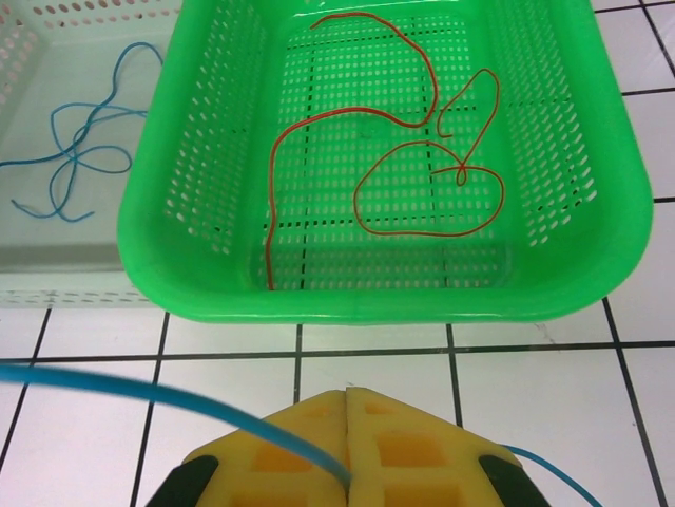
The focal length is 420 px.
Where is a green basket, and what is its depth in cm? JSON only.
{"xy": [369, 305], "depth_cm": 18.4}
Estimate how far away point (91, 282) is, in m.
0.228
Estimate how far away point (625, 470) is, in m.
0.226
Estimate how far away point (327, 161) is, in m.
0.338
